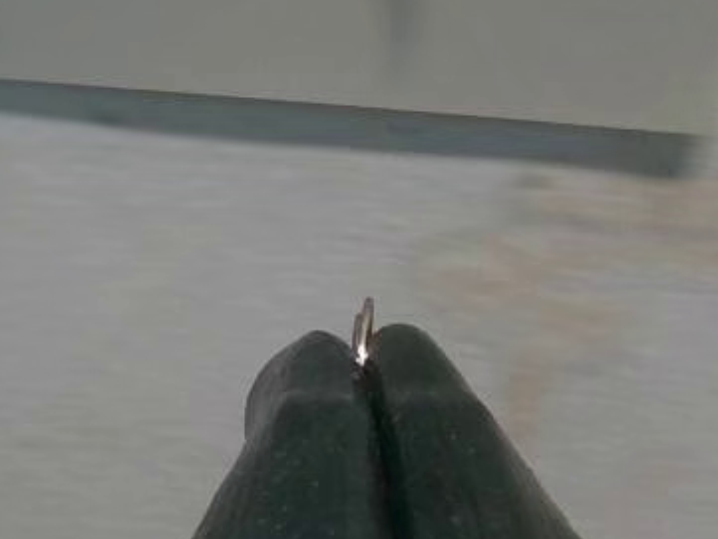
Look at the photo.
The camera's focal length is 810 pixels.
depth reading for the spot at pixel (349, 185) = 8.2 inches
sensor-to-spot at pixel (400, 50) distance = 7.5 inches
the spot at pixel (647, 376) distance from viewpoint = 8.4 inches
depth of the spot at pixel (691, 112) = 7.3 inches
